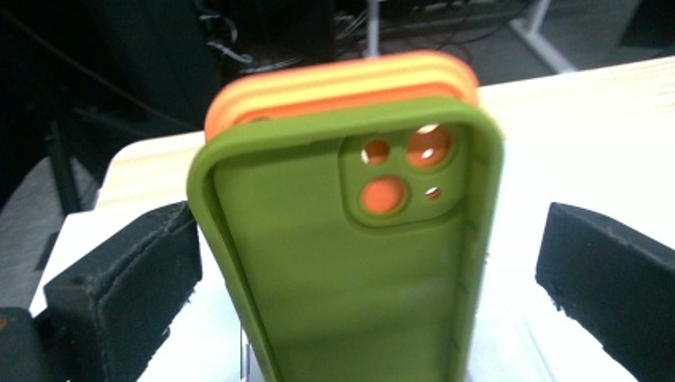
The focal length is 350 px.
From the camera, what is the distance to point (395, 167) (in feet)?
0.292

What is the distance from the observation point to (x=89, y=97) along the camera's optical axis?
989 millimetres

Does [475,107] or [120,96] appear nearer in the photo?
[475,107]

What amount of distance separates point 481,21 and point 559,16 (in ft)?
1.258

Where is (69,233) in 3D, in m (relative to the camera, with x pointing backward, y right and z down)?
(-0.246, -0.193, 0.030)

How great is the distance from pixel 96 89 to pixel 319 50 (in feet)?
2.417

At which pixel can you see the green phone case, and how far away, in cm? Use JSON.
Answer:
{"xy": [351, 263], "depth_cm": 10.4}

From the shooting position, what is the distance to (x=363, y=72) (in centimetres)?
8.4

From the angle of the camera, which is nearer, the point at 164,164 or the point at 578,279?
the point at 578,279

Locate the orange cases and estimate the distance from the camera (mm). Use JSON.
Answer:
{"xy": [343, 85], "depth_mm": 82}

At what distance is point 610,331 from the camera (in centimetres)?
7.1

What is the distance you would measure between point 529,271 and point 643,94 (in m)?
0.253

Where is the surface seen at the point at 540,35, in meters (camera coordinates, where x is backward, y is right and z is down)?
(-1.557, 0.921, -0.706)

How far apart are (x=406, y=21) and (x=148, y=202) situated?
176.5cm

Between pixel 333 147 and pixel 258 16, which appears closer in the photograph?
pixel 333 147

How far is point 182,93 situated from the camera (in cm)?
110.3

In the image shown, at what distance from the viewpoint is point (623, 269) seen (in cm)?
6.7

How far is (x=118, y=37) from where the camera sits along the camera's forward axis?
3.061ft

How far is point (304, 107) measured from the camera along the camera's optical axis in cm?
8.2
